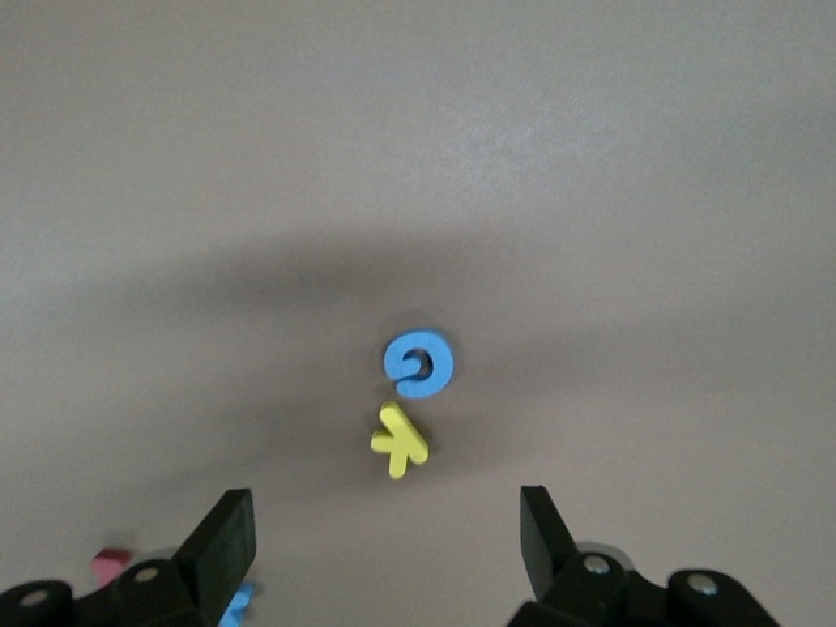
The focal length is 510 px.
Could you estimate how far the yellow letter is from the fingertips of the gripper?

About 7.6 cm from the yellow letter.

